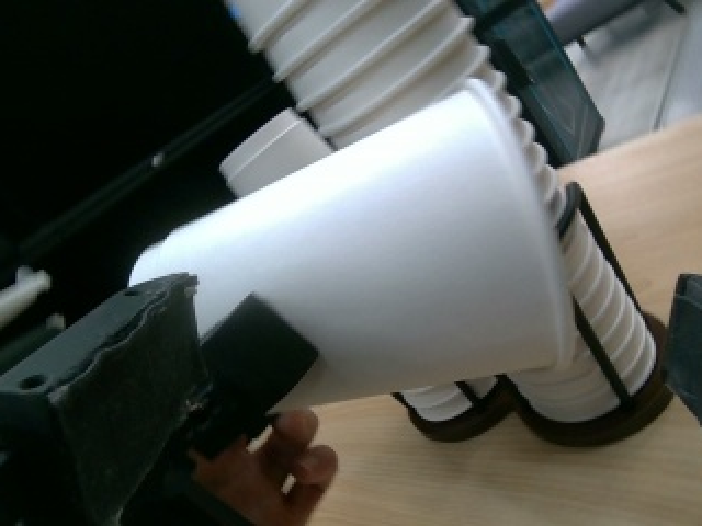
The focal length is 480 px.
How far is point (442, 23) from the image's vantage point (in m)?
0.193

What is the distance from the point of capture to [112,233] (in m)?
1.083

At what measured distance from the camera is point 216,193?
1.250m

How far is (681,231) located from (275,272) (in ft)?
1.151

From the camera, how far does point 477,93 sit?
11.6 centimetres

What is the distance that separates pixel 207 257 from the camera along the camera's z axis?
0.435 ft

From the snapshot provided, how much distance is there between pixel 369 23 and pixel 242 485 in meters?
0.195

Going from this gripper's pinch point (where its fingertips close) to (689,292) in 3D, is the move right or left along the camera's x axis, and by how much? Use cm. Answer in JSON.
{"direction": "right", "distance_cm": 4.1}

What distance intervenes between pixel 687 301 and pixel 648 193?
40.0 centimetres

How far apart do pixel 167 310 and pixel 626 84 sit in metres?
2.839

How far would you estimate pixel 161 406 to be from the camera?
7.5 cm

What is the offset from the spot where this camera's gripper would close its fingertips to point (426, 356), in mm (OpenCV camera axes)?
(2, 18, 12)

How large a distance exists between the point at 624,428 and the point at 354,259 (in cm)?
21.9

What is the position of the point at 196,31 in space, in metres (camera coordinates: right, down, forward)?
(-0.405, -0.611, 1.287)

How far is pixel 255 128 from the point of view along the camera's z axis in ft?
4.392

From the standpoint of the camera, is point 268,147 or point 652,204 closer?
point 268,147

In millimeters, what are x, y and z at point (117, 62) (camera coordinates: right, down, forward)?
(-546, -472, 1160)

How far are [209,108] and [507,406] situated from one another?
1.186 m

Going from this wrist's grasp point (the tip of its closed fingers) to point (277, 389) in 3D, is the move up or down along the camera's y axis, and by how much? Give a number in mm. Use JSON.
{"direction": "down", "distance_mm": 23}

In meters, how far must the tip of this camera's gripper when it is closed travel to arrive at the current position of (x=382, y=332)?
0.016

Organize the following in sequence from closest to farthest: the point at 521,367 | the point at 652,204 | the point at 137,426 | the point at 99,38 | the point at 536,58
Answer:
the point at 137,426 < the point at 521,367 < the point at 652,204 < the point at 99,38 < the point at 536,58

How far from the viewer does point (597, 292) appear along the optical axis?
23.9 centimetres

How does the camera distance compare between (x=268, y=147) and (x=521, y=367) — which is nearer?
(x=521, y=367)

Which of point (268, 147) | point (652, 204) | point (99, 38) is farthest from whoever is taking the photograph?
point (99, 38)

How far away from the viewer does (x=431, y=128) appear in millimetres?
118

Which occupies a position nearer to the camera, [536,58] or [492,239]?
[492,239]

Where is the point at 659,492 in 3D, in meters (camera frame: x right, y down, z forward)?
(0.150, 0.112, 0.219)
